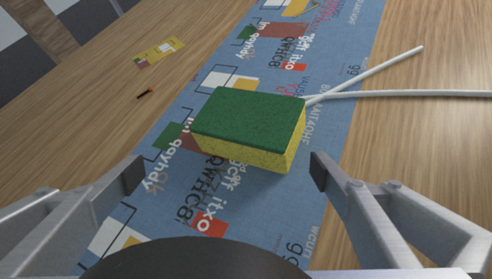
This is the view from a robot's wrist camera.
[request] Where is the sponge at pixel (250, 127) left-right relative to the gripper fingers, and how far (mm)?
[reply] 16 mm to the right
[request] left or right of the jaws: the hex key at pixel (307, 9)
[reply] right
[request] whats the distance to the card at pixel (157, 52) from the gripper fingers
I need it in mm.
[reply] 354 mm
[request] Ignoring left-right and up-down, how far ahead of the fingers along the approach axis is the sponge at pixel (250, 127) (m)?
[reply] 0.081 m
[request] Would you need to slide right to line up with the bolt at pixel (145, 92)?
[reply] no
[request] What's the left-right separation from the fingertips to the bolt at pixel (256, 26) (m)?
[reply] 0.031 m to the right
